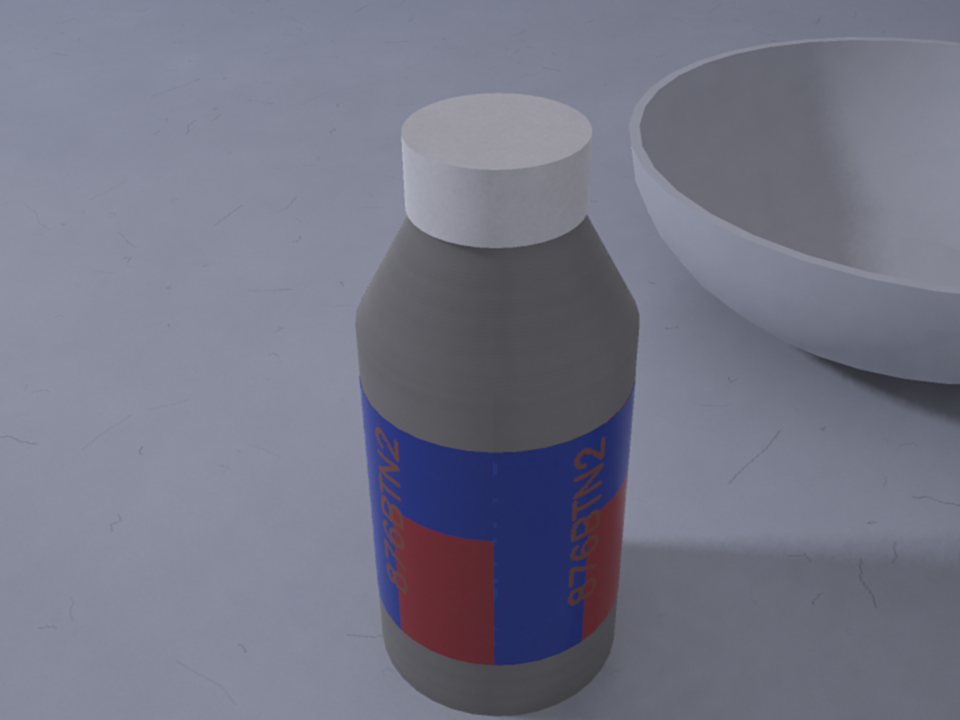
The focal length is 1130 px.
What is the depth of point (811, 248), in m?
0.365
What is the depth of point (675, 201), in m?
0.289
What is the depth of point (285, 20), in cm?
57.3
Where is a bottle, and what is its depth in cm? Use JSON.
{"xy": [497, 409], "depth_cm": 17.8}
